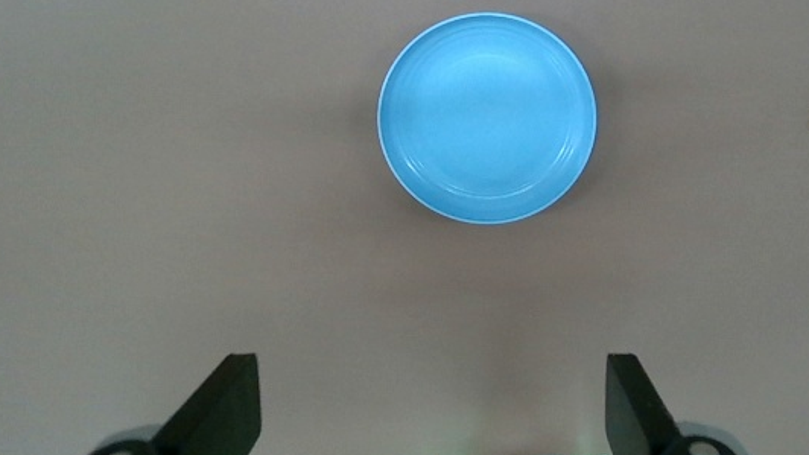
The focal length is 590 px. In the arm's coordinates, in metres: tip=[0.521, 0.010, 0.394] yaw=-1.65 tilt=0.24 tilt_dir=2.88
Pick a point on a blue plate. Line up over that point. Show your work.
Blue plate: at (485, 99)
Where the gripper would land: (478, 73)
Offset right in the picture ~ 0.006 m
Offset up in the picture ~ -0.025 m
Picture right, in the arm's axes = (cos(yaw), sin(yaw)) = (cos(-1.65), sin(-1.65)) = (-0.079, -0.997)
Picture up, in the arm's axes = (-sin(yaw), cos(yaw)) = (0.997, -0.079)
Move = offset right * picture right + offset up * picture up = 0.006 * (-0.079, -0.997) + (-0.025) * (0.997, -0.079) = (-0.025, -0.004) m
Goal = tip + move = (0.521, 0.010) + (-0.025, -0.004) = (0.496, 0.006) m
Length of the move = sqrt((-0.025)**2 + (-0.004)**2) = 0.025 m
Already lined up (within 0.02 m)? 0.025 >= 0.02, so no
